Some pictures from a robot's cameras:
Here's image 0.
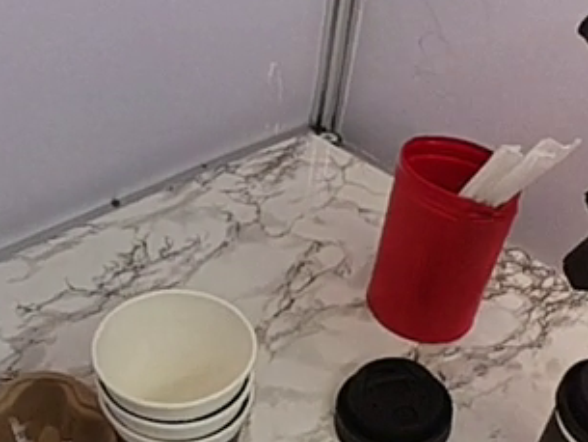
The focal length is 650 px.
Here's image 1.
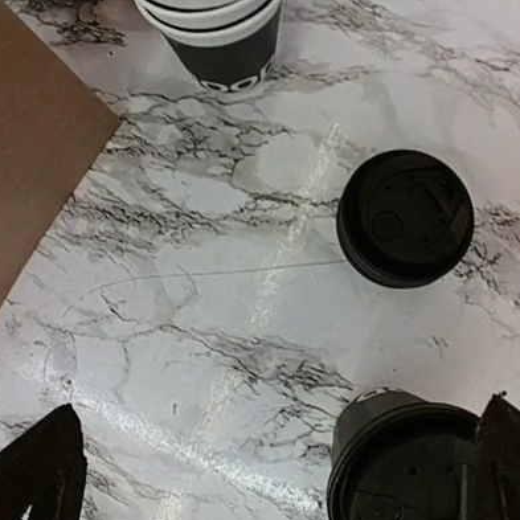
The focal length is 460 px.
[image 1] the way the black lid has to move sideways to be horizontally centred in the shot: left.
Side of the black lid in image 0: right.
